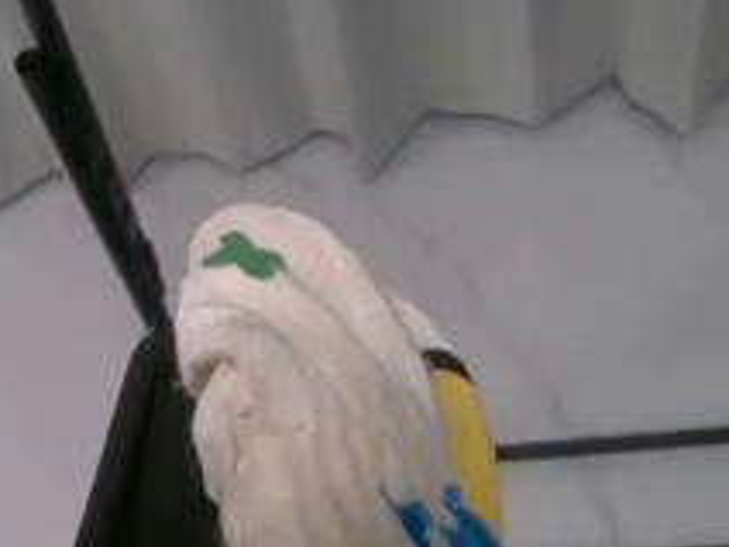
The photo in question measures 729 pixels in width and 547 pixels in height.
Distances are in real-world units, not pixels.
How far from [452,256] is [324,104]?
29.0 centimetres

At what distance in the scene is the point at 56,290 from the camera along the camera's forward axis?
5.241ft

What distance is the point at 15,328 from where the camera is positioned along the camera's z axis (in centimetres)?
155.9

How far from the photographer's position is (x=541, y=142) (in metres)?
1.657

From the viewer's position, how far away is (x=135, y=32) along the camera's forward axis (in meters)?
1.541

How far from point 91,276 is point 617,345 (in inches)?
28.39

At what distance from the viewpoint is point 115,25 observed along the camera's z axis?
60.42 inches

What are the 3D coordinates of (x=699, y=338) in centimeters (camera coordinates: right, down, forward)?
(38.6, 8.3, 143.2)

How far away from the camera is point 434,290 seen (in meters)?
1.506

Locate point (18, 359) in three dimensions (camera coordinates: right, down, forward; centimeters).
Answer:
(-49.0, 12.2, 152.6)

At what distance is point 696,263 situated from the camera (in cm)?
150.0

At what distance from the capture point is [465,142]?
167.6 cm

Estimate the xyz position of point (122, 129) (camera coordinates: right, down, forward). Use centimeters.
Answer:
(-35.9, -21.3, 163.7)

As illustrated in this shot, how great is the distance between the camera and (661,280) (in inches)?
58.74

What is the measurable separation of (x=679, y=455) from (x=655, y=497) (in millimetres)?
59
